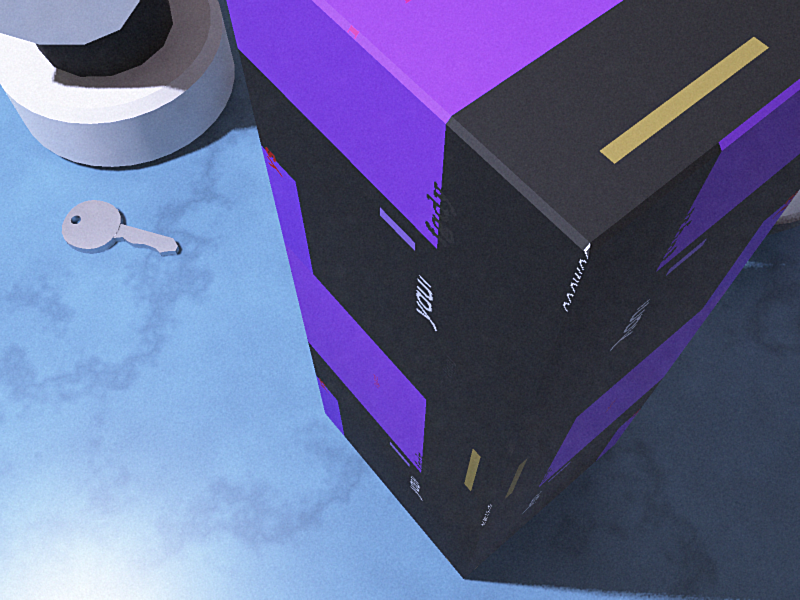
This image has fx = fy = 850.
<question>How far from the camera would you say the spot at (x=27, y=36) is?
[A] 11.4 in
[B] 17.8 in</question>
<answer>[A]</answer>
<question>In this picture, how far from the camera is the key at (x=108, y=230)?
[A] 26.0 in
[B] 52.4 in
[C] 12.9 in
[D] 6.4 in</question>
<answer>[C]</answer>
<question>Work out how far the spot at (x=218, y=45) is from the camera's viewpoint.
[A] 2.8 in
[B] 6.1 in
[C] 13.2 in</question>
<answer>[C]</answer>
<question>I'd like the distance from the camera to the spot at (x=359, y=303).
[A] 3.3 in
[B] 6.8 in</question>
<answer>[B]</answer>
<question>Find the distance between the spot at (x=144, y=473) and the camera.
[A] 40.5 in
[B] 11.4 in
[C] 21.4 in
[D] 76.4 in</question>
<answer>[B]</answer>
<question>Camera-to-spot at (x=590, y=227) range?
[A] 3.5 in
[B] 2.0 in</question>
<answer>[A]</answer>
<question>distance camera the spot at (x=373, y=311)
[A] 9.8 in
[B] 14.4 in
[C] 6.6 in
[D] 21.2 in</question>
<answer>[C]</answer>
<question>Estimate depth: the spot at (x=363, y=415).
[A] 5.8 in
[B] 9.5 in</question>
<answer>[B]</answer>
